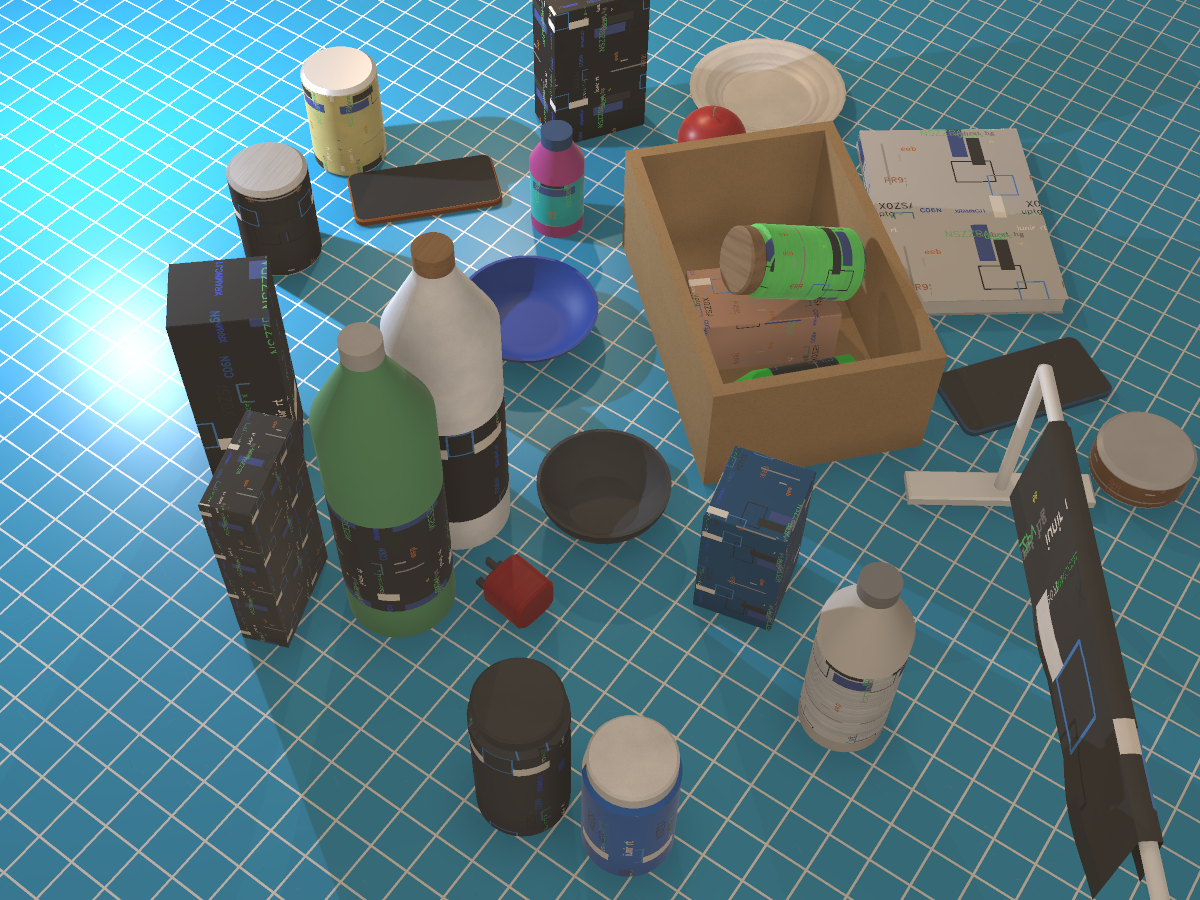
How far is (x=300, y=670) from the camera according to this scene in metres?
1.195

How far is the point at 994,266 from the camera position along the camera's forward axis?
1447 mm

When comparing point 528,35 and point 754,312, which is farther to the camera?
point 528,35

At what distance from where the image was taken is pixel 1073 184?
1.548 meters

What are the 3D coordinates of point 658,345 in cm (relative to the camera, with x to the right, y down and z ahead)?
(5.4, -9.7, 139.7)

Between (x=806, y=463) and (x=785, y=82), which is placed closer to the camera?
(x=806, y=463)

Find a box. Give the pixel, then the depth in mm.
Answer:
[230, 347], 1177 mm

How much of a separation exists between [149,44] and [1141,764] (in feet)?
4.163

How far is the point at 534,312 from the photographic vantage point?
142.4 centimetres

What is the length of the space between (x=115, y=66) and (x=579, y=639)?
2.862 feet

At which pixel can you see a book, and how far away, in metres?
[963, 219], 1.486 metres

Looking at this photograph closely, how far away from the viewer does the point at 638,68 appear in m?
1.531

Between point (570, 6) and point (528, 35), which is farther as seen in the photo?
point (528, 35)

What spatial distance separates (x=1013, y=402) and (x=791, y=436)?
0.226 metres

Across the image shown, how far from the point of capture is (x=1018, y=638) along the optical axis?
122.2 centimetres

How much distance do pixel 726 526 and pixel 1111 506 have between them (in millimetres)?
385

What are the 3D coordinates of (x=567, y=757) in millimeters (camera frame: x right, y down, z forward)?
(-23, 215, 1056)

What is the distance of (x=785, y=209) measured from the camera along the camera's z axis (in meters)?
1.484

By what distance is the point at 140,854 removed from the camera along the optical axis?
1.101 meters
